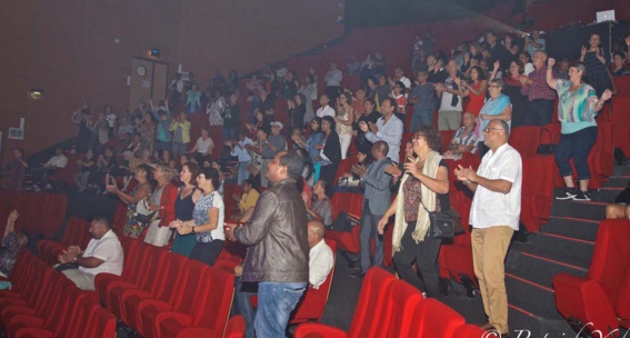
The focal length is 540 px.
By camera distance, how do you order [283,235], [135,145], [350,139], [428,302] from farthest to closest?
[135,145], [350,139], [283,235], [428,302]

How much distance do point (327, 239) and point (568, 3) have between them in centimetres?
674

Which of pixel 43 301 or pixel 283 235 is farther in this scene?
pixel 43 301

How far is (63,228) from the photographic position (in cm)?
852

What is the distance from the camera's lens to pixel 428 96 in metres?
6.69

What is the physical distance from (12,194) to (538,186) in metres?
7.99

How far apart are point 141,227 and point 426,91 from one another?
372 centimetres

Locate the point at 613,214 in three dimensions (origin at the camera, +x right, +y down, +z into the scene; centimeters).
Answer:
(197, 30, 349)

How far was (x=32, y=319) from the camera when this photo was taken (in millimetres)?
3913

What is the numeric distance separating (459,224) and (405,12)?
1180cm

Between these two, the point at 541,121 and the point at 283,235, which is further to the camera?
the point at 541,121

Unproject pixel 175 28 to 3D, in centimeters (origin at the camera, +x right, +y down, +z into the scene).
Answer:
(-385, -387, 1488)

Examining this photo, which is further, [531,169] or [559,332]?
[531,169]

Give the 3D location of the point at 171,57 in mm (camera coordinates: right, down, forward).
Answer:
(-3908, -3048, 14769)

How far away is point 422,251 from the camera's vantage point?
3395mm

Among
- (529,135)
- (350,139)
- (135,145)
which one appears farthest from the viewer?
(135,145)

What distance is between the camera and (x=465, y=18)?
11.8 metres

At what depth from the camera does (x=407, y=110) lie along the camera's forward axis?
7809 millimetres

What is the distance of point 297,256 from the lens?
9.03 ft

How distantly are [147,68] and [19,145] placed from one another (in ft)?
12.0

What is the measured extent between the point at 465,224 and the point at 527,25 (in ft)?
17.5

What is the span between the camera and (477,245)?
3361mm

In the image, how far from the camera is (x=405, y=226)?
3530 mm
